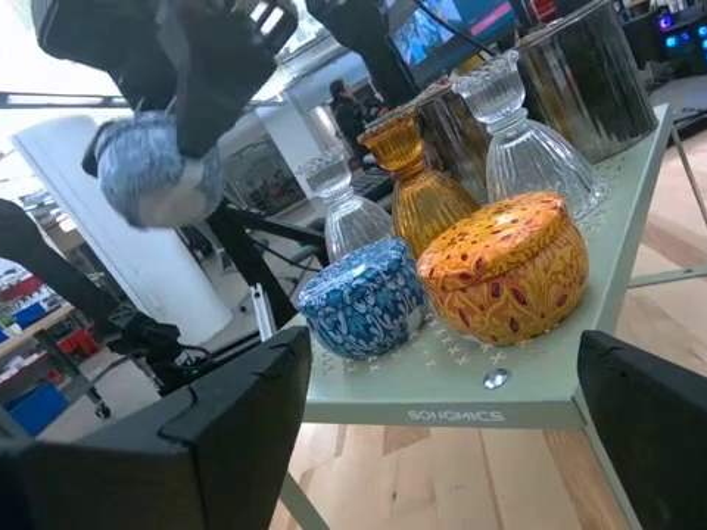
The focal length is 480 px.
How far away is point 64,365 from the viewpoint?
3747mm

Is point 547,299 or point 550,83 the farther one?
point 550,83

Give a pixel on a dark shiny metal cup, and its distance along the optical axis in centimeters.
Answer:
[588, 74], 30.9 centimeters

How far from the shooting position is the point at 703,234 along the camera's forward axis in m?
0.43

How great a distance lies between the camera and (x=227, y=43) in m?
0.29

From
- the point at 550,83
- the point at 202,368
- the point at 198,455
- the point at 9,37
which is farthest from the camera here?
the point at 9,37

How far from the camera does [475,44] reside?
41.08 inches

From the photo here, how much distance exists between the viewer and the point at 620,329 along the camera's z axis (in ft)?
1.25

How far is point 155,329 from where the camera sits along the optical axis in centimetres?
90.5

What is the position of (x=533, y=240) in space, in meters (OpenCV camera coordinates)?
(0.070, -0.009, 0.178)

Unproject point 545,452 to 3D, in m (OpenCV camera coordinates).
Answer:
(0.134, 0.131, 0.320)

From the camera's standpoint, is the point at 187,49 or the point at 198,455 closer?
the point at 198,455

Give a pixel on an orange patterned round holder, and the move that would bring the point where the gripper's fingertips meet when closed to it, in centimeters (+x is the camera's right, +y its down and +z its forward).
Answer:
(505, 265), offset (3.7, -1.9, 7.0)

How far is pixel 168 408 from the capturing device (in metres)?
0.07

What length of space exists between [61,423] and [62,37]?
160.86 inches

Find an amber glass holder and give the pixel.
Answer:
(411, 180)

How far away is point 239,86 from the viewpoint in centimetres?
30.3

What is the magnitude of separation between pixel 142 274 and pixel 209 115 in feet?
12.63

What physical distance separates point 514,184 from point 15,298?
3.91m

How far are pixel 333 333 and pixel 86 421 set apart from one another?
4033 millimetres
